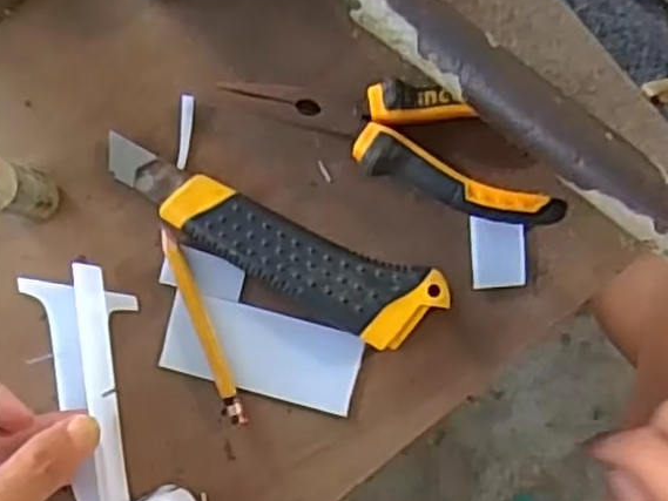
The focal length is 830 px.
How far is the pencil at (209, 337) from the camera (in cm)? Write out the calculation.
Edge pixels: (163, 227), (241, 424)
Actual size across the line of sight ≈ 10.0 cm
Apparent size = √((241 − 163)² + (424 − 227)²) = 212 px
Distance from the camera = focal length × actual size ÷ apparent size = 830 × 10.0 ÷ 212 = 39.2 cm
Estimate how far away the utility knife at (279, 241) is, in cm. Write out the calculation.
Edge pixels: (108, 162), (449, 308)
Actual size across the line of sight ≈ 17.1 cm
Apparent size = √((449 − 108)² + (308 − 162)²) = 371 px
Distance from the camera = focal length × actual size ÷ apparent size = 830 × 17.1 ÷ 371 = 38.3 cm
